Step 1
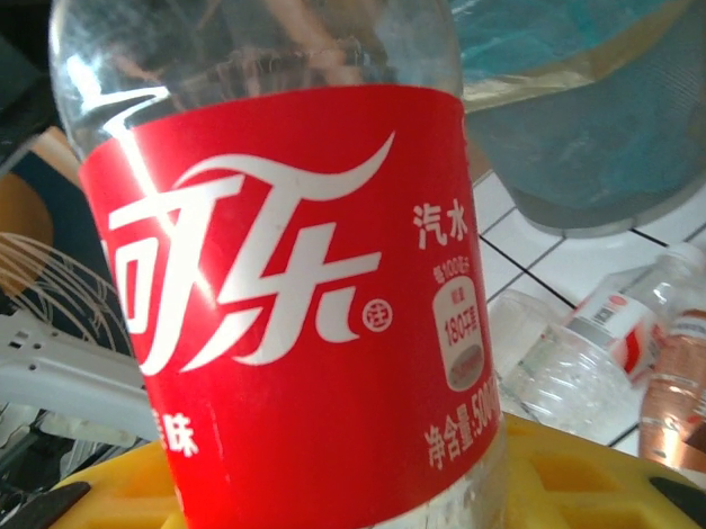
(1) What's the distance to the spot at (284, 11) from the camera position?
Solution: Approximately 5.2 centimeters.
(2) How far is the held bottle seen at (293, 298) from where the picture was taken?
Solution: Approximately 4.9 centimeters.
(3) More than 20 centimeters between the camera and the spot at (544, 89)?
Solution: Yes.
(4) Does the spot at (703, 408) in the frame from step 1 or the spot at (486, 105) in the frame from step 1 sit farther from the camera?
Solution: The spot at (486, 105) in the frame from step 1.
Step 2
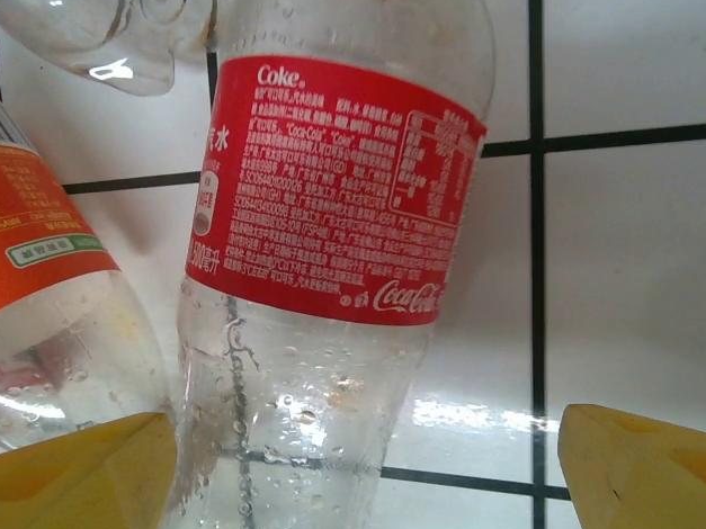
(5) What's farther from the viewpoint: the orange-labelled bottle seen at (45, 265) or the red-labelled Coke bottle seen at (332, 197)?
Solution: The orange-labelled bottle.
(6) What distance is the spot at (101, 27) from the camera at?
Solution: Approximately 10.6 centimeters.
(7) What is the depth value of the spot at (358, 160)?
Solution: Approximately 7.9 centimeters.
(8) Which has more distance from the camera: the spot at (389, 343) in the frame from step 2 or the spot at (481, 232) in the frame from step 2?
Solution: The spot at (481, 232) in the frame from step 2.
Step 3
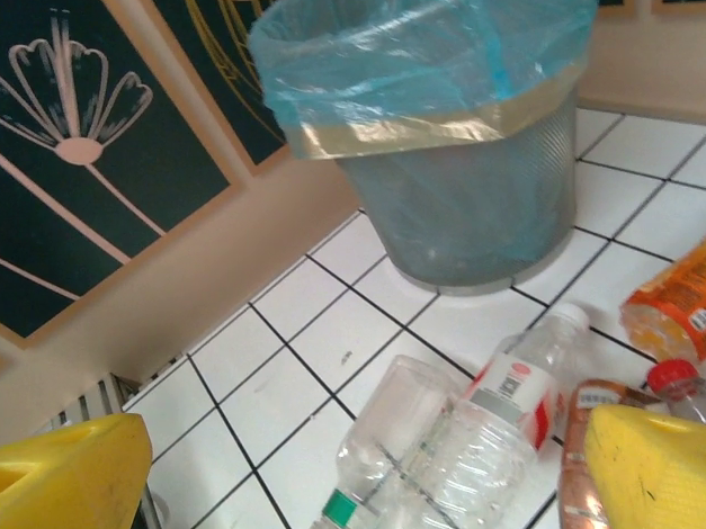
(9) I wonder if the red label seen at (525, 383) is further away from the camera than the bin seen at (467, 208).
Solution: No.
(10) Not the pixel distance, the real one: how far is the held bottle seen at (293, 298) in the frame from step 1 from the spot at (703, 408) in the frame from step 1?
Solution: Approximately 32.8 centimeters.
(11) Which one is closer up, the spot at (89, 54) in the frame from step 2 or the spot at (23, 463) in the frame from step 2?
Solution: The spot at (23, 463) in the frame from step 2.
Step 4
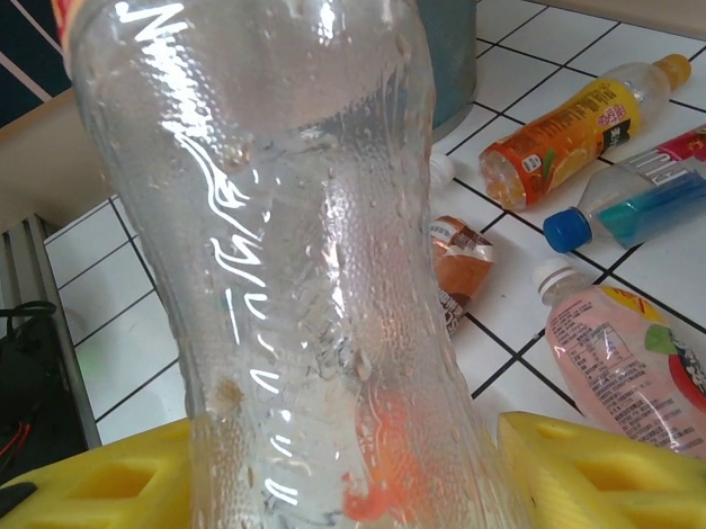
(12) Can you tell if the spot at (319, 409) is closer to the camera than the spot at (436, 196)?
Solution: Yes.
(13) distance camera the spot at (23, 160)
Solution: Approximately 58.0 centimeters.
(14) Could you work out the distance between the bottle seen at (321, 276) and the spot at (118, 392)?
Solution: Approximately 40.3 centimeters.
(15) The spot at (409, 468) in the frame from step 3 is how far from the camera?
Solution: Approximately 32.5 centimeters.
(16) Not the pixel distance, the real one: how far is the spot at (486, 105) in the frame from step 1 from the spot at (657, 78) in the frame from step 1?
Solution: Approximately 12.7 centimeters.
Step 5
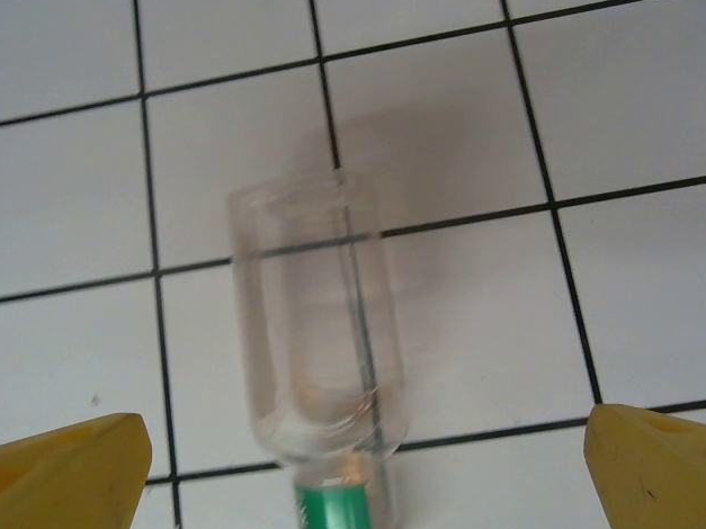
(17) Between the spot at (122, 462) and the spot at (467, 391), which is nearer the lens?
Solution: The spot at (122, 462).
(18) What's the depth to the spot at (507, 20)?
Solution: Approximately 23.2 centimeters.
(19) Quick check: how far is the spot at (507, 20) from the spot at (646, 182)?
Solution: Approximately 10.9 centimeters.
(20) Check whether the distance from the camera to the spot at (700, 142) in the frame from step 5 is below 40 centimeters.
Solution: Yes.
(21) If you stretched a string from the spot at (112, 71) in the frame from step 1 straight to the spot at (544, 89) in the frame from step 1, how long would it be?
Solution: Approximately 34.8 centimeters.
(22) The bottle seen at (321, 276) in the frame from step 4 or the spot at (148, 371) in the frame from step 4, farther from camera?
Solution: The spot at (148, 371) in the frame from step 4.
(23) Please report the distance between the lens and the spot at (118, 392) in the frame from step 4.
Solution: Approximately 39.9 centimeters.
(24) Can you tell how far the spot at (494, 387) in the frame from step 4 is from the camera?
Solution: Approximately 31.2 centimeters.
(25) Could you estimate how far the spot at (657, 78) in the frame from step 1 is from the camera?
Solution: Approximately 33.8 centimeters.
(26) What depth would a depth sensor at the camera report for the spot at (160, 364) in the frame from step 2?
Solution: Approximately 15.3 centimeters.
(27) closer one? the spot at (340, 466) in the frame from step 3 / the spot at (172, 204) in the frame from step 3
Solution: The spot at (340, 466) in the frame from step 3.
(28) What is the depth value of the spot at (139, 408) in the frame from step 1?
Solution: Approximately 37.4 centimeters.
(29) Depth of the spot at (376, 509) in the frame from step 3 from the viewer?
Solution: Approximately 32.5 centimeters.
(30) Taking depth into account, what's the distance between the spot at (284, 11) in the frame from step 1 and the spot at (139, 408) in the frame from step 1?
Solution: Approximately 39.6 centimeters.
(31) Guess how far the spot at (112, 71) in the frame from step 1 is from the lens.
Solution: Approximately 5.3 centimeters.
